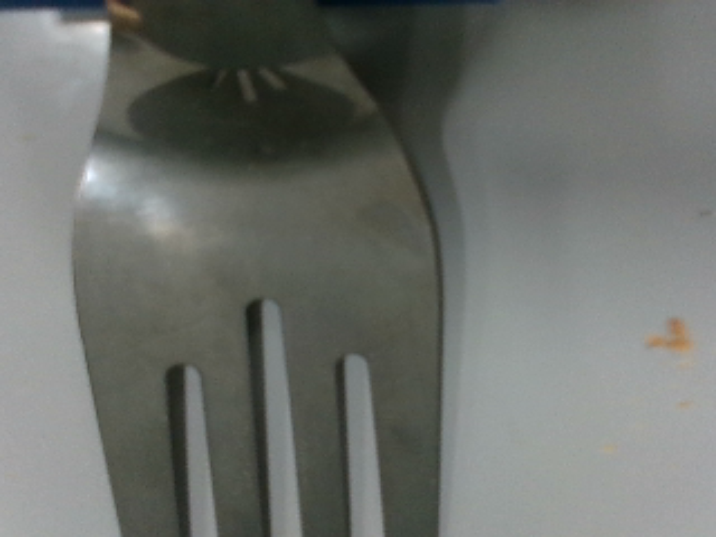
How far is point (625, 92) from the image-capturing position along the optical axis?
0.08 metres

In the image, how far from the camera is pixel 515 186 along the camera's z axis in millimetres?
86

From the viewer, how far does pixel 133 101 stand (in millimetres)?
71

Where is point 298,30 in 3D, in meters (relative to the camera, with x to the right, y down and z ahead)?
(-0.007, -0.023, 0.067)

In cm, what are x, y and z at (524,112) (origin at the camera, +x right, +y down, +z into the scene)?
(1.9, -1.8, 8.3)

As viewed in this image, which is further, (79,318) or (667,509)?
(667,509)

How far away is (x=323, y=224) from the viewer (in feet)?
0.25

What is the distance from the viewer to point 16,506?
9.7cm

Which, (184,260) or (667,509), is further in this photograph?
(667,509)

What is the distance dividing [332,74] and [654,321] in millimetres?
55

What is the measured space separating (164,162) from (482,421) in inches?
2.17

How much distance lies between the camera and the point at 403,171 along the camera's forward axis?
7.4 cm

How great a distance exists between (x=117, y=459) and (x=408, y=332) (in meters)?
0.04

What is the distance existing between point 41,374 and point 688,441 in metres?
0.09

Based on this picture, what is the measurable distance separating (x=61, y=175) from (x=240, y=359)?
0.101 feet

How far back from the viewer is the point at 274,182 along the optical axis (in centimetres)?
7.3

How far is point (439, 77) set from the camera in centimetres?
8.1

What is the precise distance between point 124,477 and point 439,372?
42 mm

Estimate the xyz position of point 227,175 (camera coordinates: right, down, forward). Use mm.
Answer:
(-15, -10, 73)

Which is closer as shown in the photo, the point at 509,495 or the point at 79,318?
the point at 79,318

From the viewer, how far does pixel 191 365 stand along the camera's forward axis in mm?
82
